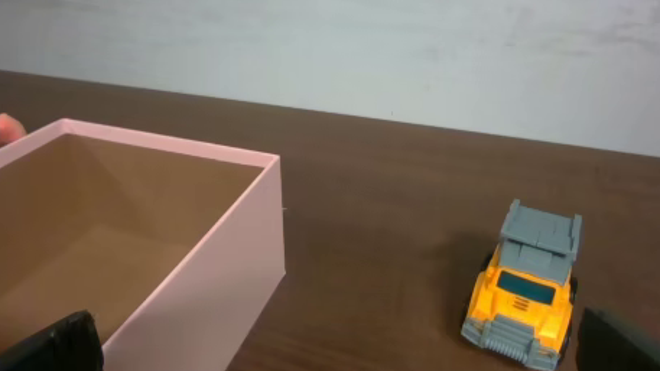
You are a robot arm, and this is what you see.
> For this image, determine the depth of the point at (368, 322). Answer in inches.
12.9
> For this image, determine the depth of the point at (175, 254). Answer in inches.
15.1
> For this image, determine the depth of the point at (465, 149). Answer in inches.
22.2
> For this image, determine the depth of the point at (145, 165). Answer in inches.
14.0
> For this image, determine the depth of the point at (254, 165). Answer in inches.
12.7
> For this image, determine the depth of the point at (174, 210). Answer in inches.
14.6
